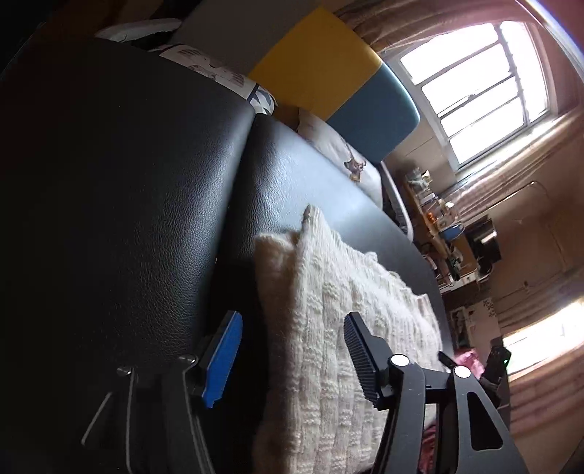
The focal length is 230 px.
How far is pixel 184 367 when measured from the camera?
0.214ft

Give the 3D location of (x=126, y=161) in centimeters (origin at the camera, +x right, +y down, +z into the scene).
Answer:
(-14.1, -6.9, 14.7)

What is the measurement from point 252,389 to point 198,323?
62 mm

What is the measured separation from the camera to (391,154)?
1322 millimetres

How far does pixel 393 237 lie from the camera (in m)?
0.54

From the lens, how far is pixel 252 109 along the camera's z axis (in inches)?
14.02

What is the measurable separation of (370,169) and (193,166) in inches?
34.99

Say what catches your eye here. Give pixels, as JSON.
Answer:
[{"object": "window", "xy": [471, 83]}]

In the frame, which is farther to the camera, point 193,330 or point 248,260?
point 248,260

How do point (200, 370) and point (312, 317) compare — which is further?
point (312, 317)

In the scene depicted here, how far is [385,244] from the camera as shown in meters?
0.47

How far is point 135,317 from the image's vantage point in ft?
0.35

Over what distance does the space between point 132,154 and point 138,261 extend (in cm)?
10.3

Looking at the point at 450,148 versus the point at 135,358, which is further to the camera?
the point at 450,148

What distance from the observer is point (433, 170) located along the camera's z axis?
1404 millimetres

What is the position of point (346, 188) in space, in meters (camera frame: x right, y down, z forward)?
(0.111, -0.102, 0.450)

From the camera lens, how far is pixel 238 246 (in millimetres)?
193

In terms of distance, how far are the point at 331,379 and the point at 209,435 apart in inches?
3.55
